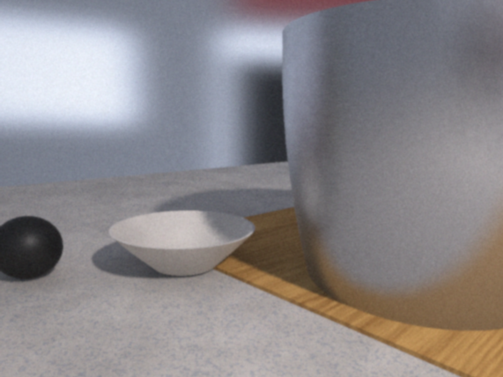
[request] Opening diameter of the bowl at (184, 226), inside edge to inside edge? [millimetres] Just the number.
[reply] 93
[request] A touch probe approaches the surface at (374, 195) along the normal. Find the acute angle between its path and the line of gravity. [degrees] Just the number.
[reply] 81
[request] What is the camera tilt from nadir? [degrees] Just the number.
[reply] 80
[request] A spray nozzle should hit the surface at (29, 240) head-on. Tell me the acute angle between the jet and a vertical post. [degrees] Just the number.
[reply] 63
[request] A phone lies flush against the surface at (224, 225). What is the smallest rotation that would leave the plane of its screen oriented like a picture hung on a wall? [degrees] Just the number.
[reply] 44
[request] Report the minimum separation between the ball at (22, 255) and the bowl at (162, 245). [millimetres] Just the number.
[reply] 30
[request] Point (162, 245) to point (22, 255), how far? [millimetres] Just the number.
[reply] 90
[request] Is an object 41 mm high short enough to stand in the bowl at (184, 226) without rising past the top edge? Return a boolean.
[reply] False
